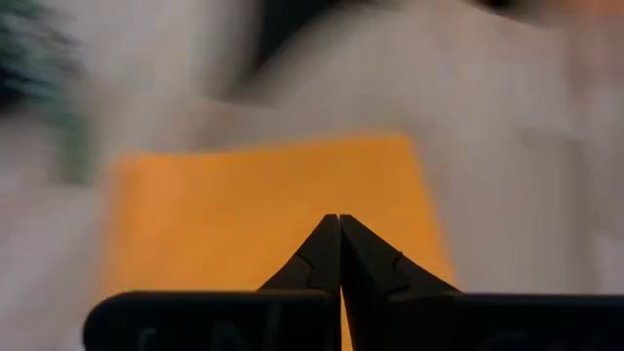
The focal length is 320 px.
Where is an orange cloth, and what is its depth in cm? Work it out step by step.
Location: (217, 213)
Endpoints: (111, 221), (431, 207)
Size in pixels = √((431 − 111)² + (221 − 207)²) = 320 px
Physical size ≈ 20.5 cm
Distance from the camera = focal length × physical size / size in pixels = 320 × 20.5 / 320 = 20.5 cm
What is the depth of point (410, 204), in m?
0.206
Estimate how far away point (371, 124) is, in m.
0.236
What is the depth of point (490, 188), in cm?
21.3
